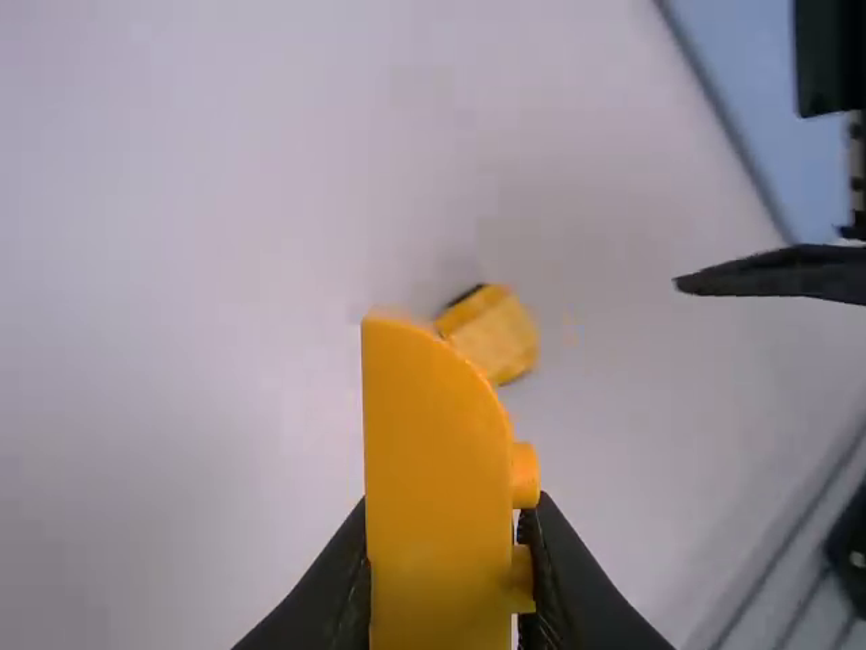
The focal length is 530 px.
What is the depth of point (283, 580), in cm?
26.4
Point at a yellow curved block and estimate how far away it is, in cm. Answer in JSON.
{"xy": [449, 474], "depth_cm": 7.7}
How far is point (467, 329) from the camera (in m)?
0.299
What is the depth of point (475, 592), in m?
0.076
